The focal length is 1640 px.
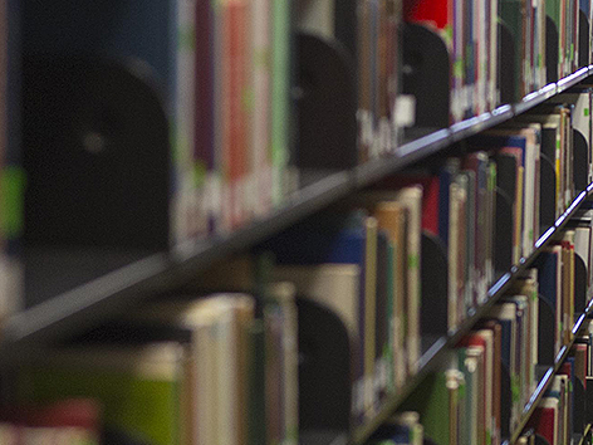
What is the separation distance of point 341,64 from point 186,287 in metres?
0.36

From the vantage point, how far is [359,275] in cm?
201

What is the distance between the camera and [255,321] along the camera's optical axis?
66.4 inches

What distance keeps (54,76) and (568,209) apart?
2668 mm

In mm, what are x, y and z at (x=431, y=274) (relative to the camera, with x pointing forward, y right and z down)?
(2493, 206, 79)

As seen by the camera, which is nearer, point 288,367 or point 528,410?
point 288,367

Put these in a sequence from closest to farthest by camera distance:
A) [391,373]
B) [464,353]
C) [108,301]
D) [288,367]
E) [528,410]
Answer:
[108,301] < [288,367] < [391,373] < [464,353] < [528,410]

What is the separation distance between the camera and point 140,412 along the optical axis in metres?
1.43

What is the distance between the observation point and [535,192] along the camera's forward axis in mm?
3381

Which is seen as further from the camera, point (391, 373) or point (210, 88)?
point (391, 373)

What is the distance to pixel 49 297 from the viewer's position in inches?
48.6

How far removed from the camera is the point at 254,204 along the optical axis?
5.38 ft

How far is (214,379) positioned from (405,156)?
0.74m

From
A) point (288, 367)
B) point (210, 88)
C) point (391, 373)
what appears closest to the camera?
point (210, 88)

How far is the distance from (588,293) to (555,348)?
0.64m

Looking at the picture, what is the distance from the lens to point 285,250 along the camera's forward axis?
6.68ft

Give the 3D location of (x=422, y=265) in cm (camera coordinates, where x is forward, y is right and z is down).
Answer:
(249, 19, 7)

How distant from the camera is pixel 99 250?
1422 millimetres

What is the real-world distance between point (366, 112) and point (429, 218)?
0.48 metres

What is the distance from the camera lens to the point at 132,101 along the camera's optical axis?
1.39 m

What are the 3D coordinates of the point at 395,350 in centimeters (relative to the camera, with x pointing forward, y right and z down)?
(224, 13, 17)

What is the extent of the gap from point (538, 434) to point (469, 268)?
1024 mm
